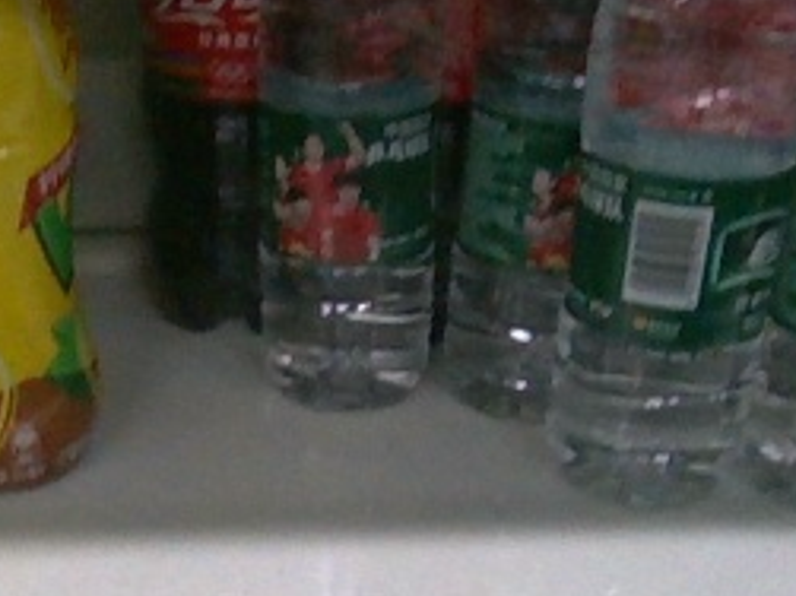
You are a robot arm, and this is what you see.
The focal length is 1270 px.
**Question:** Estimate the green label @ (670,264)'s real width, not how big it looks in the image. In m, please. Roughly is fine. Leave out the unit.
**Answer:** 0.06

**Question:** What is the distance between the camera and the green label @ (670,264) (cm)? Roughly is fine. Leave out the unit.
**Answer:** 38

